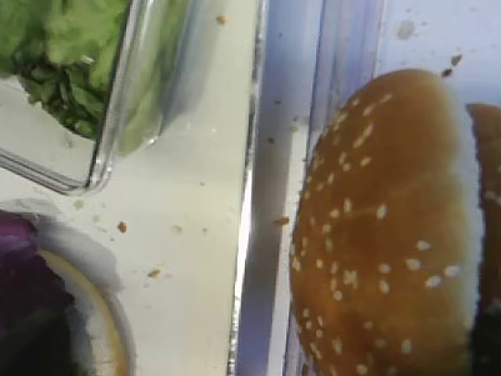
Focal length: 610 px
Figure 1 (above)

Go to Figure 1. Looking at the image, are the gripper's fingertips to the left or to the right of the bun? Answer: Left
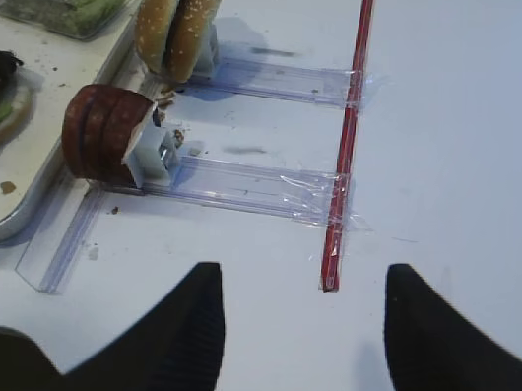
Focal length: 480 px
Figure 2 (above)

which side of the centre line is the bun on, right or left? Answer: Left
